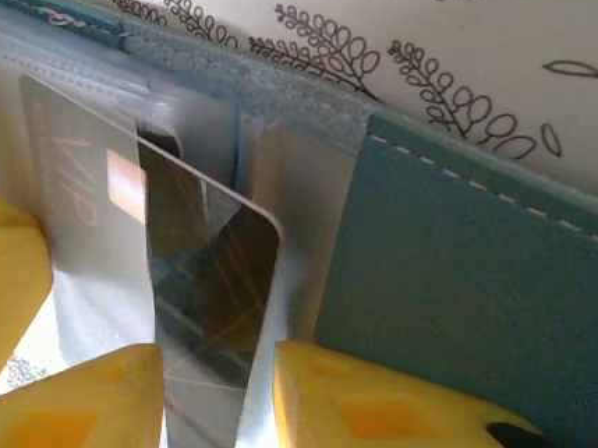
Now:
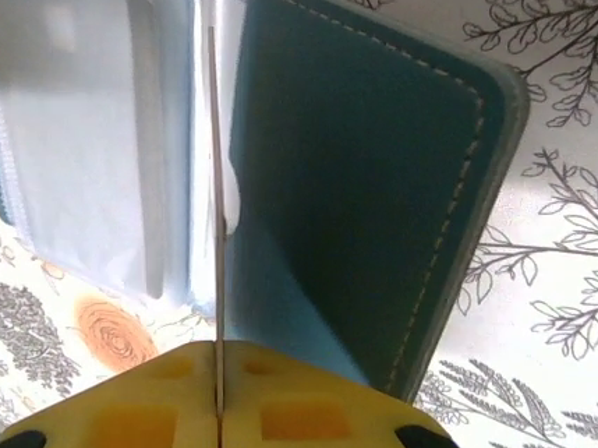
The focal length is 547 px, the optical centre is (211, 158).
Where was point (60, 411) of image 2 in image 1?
on the gripper
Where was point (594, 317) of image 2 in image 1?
out of view
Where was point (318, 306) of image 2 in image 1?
moved
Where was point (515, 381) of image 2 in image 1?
out of view
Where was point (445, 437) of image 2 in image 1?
on the gripper
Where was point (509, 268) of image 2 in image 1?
out of view
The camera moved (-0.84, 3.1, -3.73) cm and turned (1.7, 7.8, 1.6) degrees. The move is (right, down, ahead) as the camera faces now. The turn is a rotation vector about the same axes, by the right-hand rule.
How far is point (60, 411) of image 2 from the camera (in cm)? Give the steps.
In image 1: it moves with the camera, so can't triangulate
Depth ≈ 6.7 cm
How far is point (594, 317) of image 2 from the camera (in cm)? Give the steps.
In image 1: out of view, so can't triangulate
Depth ≈ 10.8 cm
